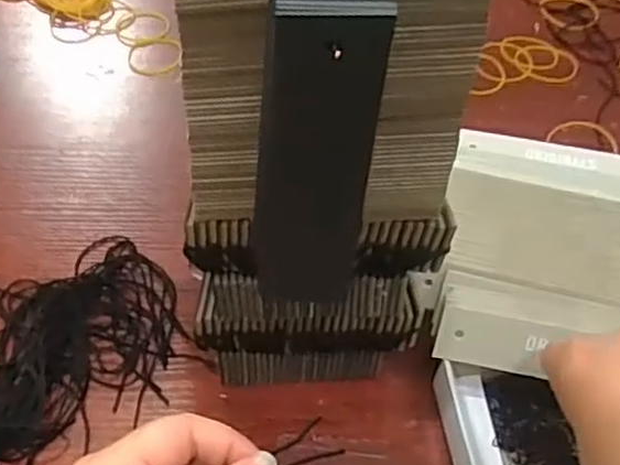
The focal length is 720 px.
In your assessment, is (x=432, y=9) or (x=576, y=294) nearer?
(x=432, y=9)

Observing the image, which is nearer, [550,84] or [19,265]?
[19,265]

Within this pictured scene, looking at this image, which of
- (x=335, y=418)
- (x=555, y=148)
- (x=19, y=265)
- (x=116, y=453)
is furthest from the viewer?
(x=555, y=148)

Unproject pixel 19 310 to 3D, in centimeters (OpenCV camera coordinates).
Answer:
(-17.3, 4.6, 41.8)

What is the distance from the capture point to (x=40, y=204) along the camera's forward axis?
1.583 feet

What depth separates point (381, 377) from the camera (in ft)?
1.37

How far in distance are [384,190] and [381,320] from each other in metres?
0.10

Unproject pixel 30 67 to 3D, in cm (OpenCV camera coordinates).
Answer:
(-22.4, -13.2, 56.7)

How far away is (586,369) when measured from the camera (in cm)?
29.7

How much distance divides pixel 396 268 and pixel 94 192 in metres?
0.26

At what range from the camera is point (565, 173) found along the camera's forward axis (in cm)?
46.7

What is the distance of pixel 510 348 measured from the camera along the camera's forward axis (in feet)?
1.26

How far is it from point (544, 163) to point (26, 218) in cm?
33.8

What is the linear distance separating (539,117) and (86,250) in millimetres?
355

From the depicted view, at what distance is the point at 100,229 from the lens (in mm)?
469

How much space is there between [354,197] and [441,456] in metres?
0.20

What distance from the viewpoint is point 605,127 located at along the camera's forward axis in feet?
1.87

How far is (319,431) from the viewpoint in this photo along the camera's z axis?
15.26 inches

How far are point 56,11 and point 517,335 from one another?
18.25 inches

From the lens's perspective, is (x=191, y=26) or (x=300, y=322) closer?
(x=191, y=26)

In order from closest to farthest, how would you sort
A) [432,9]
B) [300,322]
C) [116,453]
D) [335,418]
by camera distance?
[432,9] < [116,453] < [300,322] < [335,418]

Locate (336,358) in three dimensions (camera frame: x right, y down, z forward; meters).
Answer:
(0.014, 0.070, 0.398)

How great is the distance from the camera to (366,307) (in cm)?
34.8
